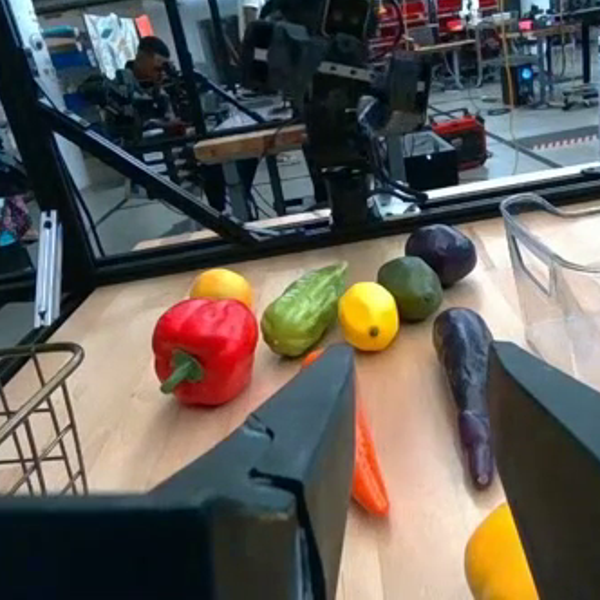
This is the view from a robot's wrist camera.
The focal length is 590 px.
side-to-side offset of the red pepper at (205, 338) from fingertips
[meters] About 0.119 meters to the left, I think.
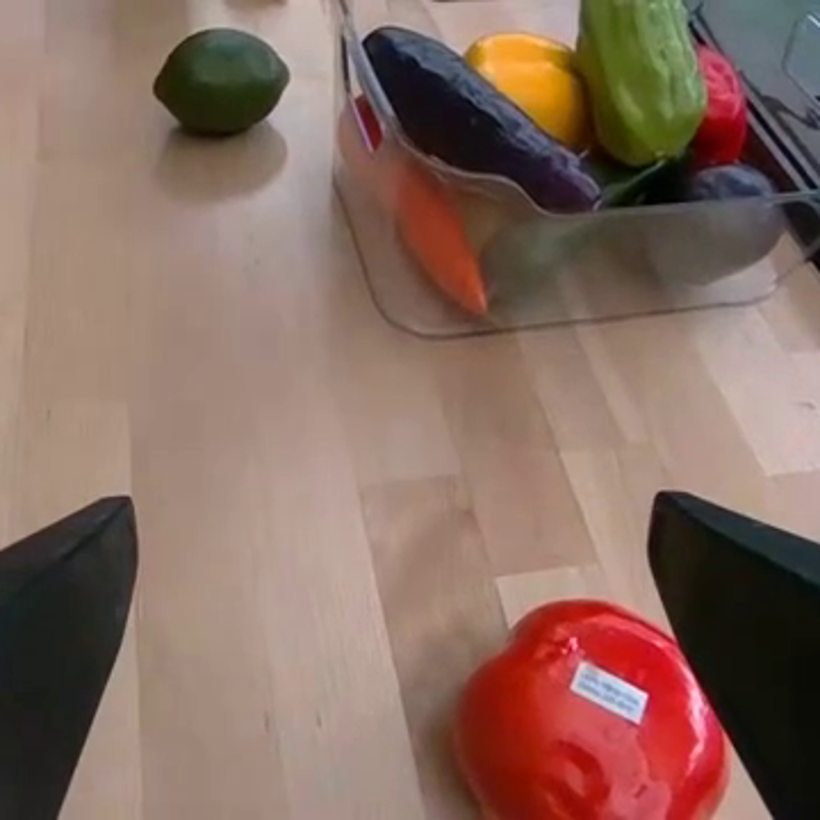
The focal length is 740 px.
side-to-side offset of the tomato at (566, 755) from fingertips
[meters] About 0.061 meters to the right, I think.
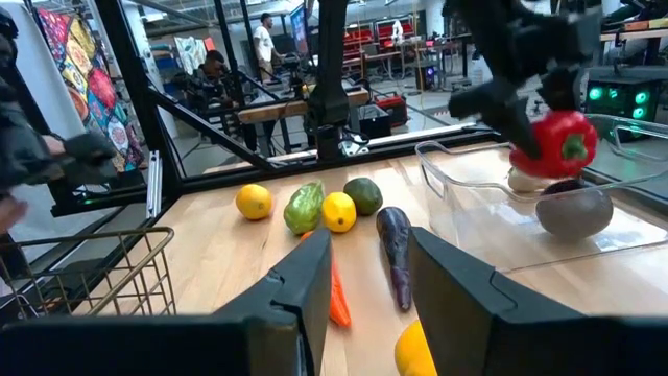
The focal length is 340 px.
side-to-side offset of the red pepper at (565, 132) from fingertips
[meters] About 0.246 meters to the right, I think.
